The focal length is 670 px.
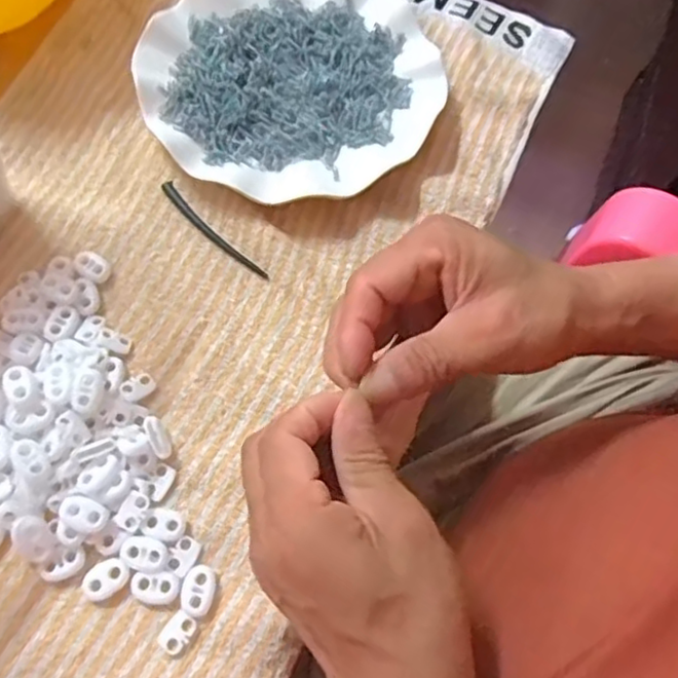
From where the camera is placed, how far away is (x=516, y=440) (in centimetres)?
41.2

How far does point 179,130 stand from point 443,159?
162 millimetres

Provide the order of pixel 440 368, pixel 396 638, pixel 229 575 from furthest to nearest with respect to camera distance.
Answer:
pixel 229 575 → pixel 440 368 → pixel 396 638

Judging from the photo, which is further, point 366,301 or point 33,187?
point 33,187

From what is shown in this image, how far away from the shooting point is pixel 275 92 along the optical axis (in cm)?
41.3

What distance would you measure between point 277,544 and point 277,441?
40mm

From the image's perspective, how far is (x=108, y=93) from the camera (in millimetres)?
414

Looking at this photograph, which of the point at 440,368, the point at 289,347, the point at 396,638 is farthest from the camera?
the point at 289,347

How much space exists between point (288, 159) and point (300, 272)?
76mm

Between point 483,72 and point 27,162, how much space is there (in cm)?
29.8

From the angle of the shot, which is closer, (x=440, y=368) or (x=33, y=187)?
(x=440, y=368)

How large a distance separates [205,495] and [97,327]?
0.110m

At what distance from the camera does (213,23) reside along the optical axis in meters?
0.426

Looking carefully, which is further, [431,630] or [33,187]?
[33,187]

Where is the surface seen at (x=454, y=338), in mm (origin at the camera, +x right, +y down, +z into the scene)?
(48, -1, 288)

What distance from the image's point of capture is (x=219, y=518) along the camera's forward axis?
1.085ft

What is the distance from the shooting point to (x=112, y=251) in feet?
1.234

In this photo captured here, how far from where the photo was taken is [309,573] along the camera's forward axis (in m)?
0.240

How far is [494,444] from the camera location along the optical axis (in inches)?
16.28

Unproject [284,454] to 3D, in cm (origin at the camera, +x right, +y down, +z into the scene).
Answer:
(-2.2, 4.5, 26.1)

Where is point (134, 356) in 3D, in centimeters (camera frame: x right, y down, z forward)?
(-11.3, 1.0, 35.7)

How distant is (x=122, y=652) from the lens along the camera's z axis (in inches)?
11.99

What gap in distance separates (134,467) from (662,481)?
0.801 feet
